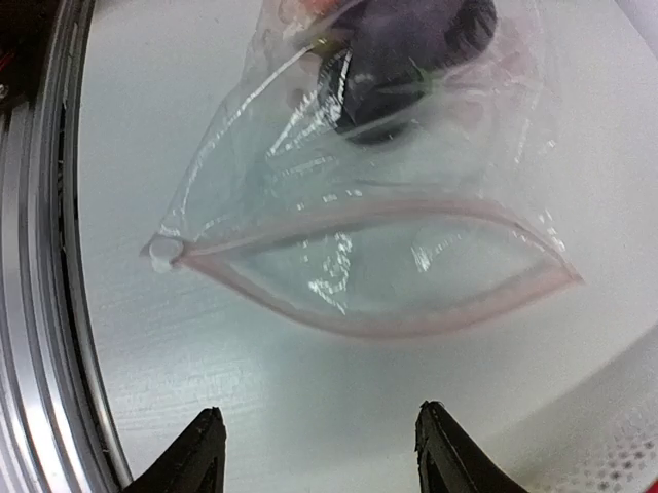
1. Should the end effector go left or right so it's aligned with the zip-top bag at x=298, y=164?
left
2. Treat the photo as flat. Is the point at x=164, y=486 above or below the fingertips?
below
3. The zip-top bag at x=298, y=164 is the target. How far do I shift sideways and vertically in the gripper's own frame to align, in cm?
left 1.2 cm and up 3.7 cm
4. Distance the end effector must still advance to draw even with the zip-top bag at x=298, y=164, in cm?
approx. 16.3 cm
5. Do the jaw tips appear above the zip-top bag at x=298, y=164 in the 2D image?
no
